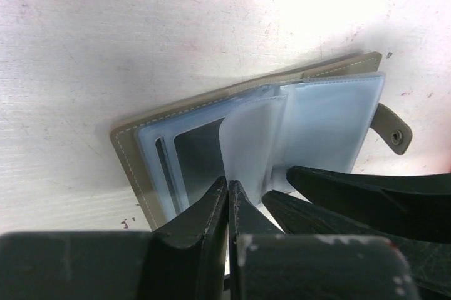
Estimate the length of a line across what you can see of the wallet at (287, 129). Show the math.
Physical span ≈ 14.9 cm
Endpoints: (130, 182), (378, 99)
Span in pixels = sqrt((378 - 130)^2 + (182 - 99)^2) = 262 px
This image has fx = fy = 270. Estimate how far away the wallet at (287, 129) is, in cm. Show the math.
Depth = focal length * physical span / span in pixels = 270 * 14.9 / 262 = 15.4 cm
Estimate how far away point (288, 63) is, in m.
0.146
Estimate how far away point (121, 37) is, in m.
0.101
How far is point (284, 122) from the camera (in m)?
0.164
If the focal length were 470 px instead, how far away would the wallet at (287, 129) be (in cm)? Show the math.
Depth = focal length * physical span / span in pixels = 470 * 14.9 / 262 = 26.7 cm
